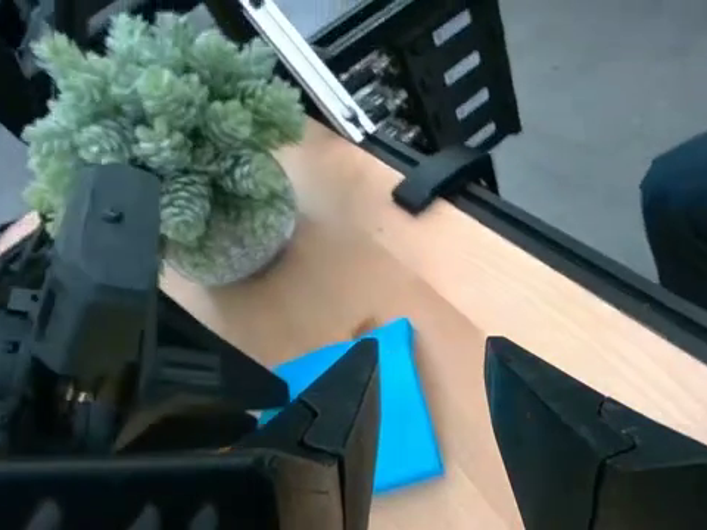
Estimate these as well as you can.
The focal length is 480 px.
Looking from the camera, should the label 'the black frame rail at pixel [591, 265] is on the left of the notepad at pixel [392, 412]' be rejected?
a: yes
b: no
a
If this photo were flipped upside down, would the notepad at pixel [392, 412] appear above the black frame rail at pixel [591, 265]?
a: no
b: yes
b
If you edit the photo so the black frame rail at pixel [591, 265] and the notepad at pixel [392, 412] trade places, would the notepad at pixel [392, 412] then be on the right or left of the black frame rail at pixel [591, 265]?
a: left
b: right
b
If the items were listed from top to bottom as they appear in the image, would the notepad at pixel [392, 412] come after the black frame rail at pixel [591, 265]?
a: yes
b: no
a
